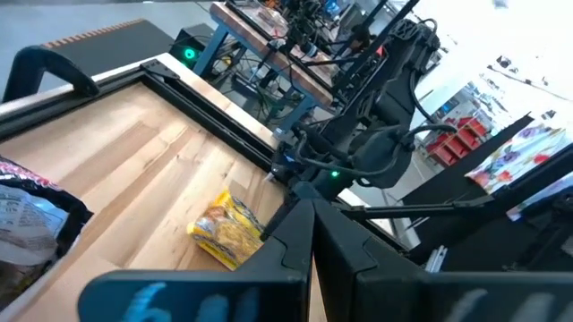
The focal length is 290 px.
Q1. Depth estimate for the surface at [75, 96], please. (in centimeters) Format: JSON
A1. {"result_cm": 39.9}

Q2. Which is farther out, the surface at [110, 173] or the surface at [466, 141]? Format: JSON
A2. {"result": "surface at [466, 141]"}

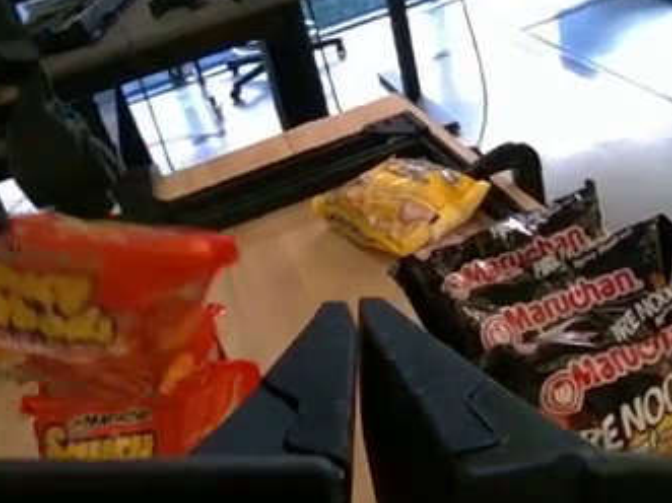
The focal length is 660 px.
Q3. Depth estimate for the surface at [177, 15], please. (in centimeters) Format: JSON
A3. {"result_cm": 94.3}

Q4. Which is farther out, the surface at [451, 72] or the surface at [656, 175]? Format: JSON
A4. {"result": "surface at [451, 72]"}

